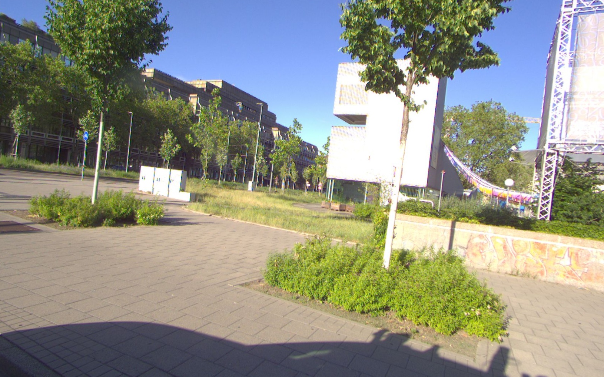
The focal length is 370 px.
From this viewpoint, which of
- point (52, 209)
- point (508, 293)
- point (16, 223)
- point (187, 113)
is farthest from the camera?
point (187, 113)

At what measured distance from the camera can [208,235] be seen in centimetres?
811

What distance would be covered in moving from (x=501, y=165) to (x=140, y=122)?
6743 cm

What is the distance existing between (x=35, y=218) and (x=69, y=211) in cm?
118

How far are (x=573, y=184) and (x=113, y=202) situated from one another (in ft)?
52.5

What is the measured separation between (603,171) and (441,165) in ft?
69.8

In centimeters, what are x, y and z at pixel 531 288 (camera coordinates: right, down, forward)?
(420, 176, 679)

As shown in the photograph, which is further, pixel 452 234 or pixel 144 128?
pixel 144 128

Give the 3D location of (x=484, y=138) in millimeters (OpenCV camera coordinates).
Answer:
(32261, -8494, 65772)

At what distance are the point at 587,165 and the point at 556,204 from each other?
209cm

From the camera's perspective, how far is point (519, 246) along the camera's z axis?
7.78m

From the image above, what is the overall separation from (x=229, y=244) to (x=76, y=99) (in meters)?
68.3

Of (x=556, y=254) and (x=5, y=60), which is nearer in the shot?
(x=556, y=254)

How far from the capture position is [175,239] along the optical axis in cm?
730

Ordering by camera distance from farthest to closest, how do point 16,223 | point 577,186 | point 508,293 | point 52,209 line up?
point 577,186, point 52,209, point 16,223, point 508,293

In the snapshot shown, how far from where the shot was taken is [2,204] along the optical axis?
9.27 metres

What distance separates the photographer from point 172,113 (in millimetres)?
73676

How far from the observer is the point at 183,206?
1455cm

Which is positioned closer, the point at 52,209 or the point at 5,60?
the point at 52,209

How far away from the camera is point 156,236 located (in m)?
7.32

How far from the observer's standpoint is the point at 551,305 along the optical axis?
225 inches

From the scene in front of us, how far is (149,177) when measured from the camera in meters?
19.7

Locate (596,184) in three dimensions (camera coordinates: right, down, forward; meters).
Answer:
(11.31, -0.13, 14.38)
